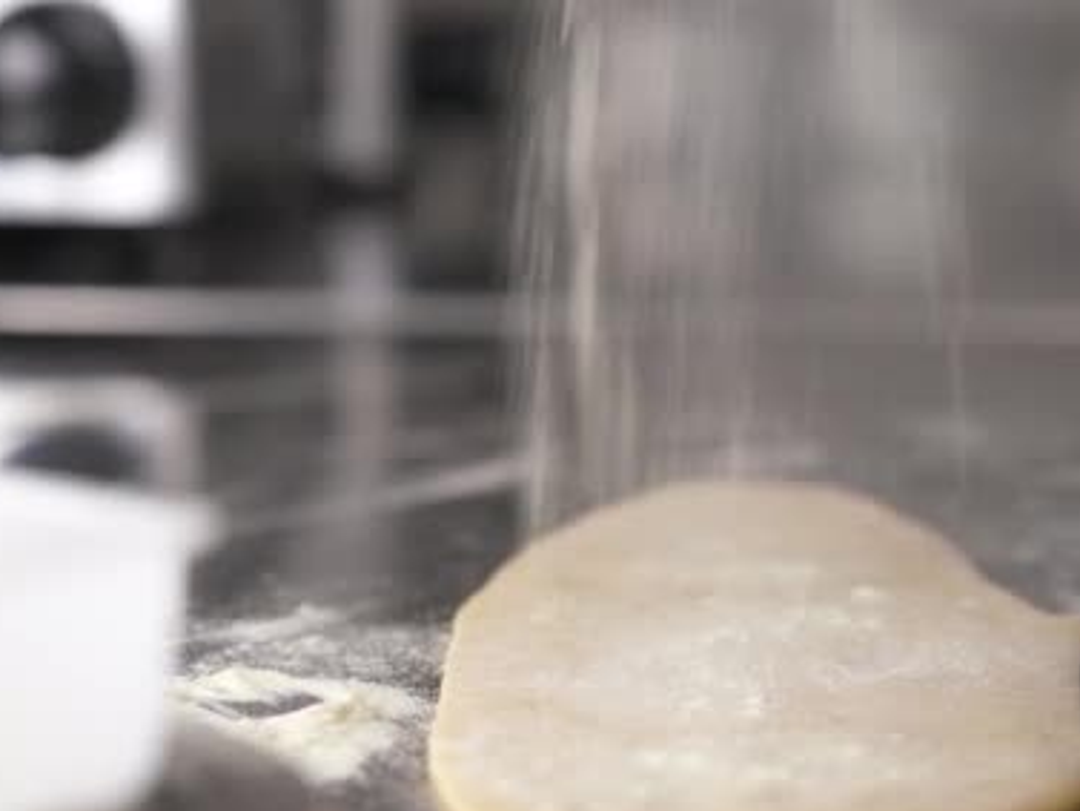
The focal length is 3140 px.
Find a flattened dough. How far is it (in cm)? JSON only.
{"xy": [757, 697], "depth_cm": 93.8}
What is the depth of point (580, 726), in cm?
91.3
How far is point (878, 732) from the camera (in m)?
0.909
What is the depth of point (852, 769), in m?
0.876
